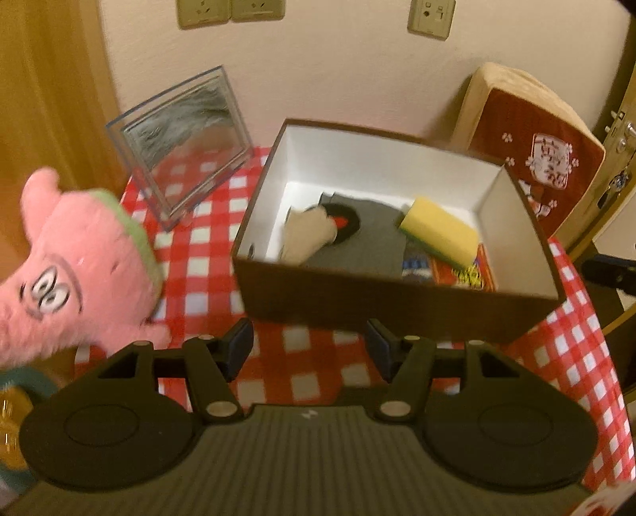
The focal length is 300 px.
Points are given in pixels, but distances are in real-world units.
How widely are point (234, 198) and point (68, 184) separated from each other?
258mm

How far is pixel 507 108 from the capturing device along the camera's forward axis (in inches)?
12.49

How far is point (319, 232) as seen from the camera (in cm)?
34.0

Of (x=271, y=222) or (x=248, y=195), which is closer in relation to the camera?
(x=271, y=222)

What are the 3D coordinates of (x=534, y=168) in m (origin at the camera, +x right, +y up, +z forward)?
(0.356, 0.134, 0.355)

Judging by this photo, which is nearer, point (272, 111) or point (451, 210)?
point (451, 210)

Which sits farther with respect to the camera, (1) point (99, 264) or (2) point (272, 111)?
(2) point (272, 111)

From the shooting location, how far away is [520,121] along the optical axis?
319mm

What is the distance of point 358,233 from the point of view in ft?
1.292

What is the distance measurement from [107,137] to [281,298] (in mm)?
412

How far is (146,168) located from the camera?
339 mm

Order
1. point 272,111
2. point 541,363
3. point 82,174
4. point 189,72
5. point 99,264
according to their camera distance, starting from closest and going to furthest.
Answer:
point 99,264 → point 541,363 → point 82,174 → point 189,72 → point 272,111

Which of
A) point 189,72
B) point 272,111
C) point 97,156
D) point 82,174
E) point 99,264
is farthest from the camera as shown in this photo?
point 272,111

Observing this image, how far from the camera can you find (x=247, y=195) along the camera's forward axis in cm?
45.6

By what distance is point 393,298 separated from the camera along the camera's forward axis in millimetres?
251

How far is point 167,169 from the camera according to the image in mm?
368

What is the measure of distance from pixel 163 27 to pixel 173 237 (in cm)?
35.3

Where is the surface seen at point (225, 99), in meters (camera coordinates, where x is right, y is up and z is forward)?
(-0.135, 0.248, 0.422)

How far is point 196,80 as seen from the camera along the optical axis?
0.367m

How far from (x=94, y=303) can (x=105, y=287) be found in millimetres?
18

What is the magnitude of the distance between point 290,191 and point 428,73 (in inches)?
14.20

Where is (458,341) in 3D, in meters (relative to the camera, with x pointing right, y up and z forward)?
(0.182, -0.109, 0.317)

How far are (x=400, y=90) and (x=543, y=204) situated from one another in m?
0.340
